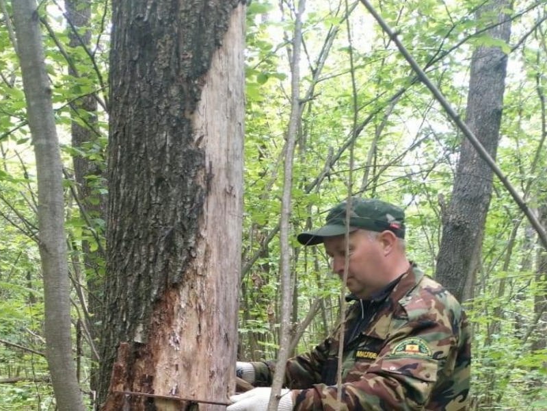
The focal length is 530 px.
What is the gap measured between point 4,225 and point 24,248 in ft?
6.52

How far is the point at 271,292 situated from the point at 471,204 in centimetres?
292

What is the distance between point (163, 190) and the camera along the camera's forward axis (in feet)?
5.22

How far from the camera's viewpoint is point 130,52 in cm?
169

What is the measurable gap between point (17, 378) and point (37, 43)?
23.2ft

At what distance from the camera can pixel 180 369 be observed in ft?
4.98

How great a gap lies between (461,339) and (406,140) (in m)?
6.61

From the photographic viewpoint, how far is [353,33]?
321 inches

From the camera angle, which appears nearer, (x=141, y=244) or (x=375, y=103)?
(x=141, y=244)

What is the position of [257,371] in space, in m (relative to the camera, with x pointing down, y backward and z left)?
(0.78, -2.49, 0.08)

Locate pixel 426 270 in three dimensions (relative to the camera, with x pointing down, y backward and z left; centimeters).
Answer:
(122, -997, -287)

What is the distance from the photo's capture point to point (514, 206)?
7319mm

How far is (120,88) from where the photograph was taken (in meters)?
1.72

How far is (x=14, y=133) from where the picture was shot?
12.7 feet

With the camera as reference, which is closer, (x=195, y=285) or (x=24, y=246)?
(x=195, y=285)

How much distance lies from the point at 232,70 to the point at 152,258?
0.64 m

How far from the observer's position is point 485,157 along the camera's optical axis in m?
1.86

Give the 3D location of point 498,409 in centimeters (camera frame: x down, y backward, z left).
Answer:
(258, -669, -284)

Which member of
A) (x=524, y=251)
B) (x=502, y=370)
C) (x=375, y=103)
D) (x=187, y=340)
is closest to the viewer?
(x=187, y=340)

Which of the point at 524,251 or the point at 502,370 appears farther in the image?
the point at 524,251

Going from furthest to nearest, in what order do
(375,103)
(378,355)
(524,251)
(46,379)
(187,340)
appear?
1. (524,251)
2. (46,379)
3. (375,103)
4. (378,355)
5. (187,340)

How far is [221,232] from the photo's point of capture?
5.27ft

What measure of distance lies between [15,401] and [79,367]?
2.77 metres
